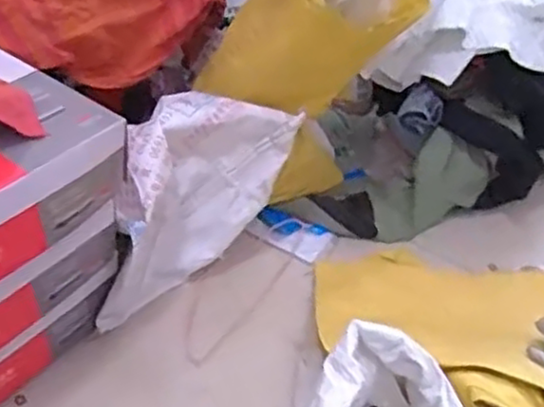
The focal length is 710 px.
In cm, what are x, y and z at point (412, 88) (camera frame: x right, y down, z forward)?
(24.4, -20.5, 130.6)

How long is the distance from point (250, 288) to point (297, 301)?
79 millimetres

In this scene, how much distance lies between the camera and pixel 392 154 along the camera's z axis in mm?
1636

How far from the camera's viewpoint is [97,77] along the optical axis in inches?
46.06

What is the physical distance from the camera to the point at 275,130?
111.8 centimetres

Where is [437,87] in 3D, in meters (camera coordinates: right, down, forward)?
(0.280, -0.201, 1.279)

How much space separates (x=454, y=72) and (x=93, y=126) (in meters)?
0.680

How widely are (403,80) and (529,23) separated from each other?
218 mm

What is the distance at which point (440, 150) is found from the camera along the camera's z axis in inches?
52.87

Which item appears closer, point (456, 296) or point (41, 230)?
point (41, 230)

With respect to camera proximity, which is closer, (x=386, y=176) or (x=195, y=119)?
(x=195, y=119)

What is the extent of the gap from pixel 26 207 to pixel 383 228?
745mm

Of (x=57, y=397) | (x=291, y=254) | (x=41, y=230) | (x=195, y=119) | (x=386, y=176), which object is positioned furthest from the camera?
(x=386, y=176)

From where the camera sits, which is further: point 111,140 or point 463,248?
point 463,248

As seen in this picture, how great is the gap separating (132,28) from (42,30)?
155mm

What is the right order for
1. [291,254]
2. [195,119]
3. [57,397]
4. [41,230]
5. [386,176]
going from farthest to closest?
[386,176] → [291,254] → [195,119] → [57,397] → [41,230]

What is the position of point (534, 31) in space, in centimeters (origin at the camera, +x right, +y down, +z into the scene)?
(43.4, -29.0, 126.7)

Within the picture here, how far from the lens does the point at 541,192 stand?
147.5 centimetres

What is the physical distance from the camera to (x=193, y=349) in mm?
1034

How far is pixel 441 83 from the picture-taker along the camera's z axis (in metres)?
1.264

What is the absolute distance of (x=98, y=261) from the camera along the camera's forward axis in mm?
964

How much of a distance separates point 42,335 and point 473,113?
83.6cm

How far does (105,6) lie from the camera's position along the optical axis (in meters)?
1.111
